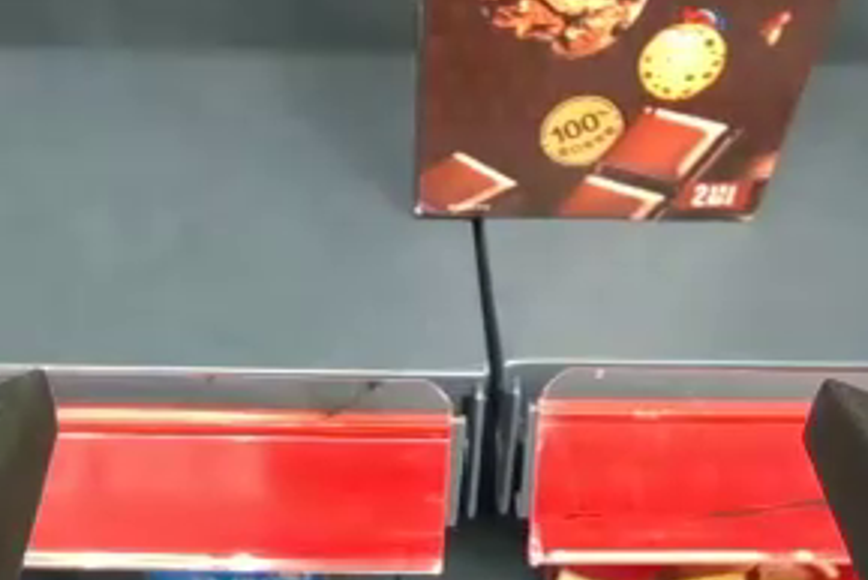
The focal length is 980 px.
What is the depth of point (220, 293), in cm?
23.4
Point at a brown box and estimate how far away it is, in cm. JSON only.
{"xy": [644, 49], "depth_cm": 21.2}
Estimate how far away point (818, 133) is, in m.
0.270
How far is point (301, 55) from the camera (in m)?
0.309
